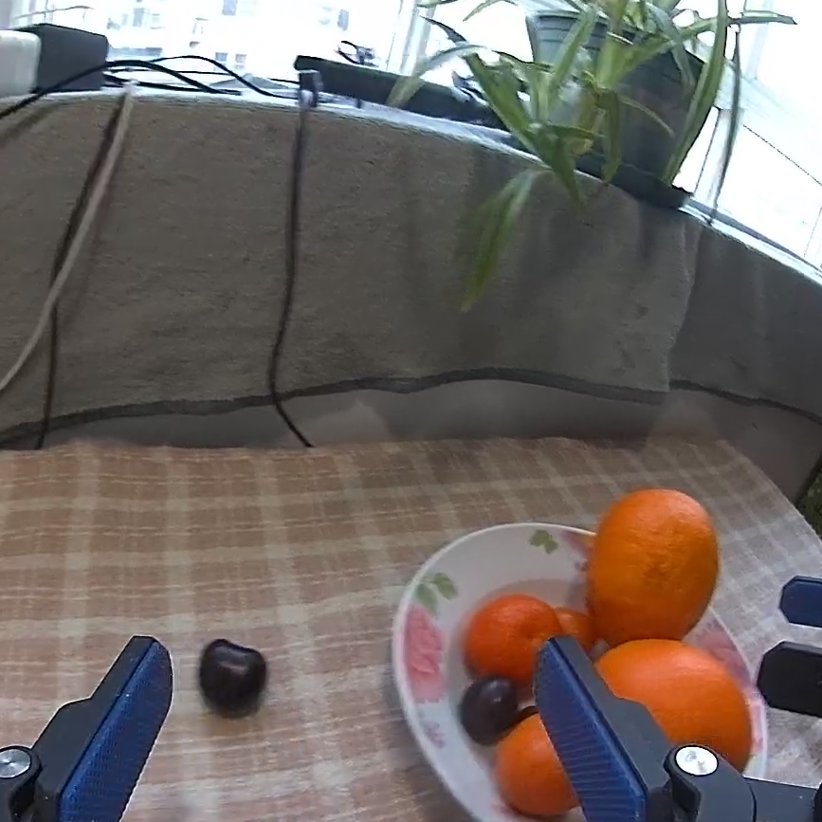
Which one is closer to the lens, the flowered plate or the loose dark cherry, in this image? The loose dark cherry
need width of the loose dark cherry
[cm] 2.6 centimetres
Please compare the potted spider plant and the grey towel-covered ledge and say which is nearer to the camera. The potted spider plant
